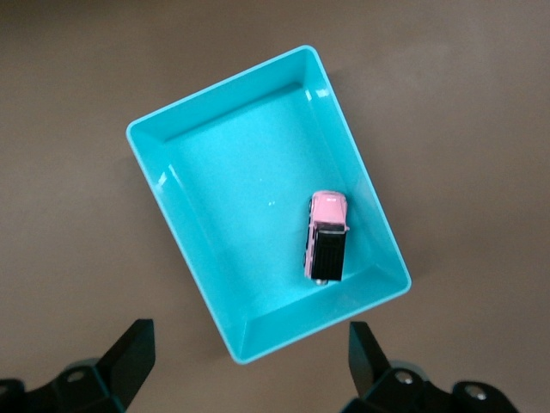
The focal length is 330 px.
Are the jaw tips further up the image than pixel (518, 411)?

Yes

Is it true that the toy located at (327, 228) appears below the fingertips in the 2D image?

No

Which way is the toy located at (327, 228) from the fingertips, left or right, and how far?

Right: 8.4 cm

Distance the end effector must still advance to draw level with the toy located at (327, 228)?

About 29.7 cm

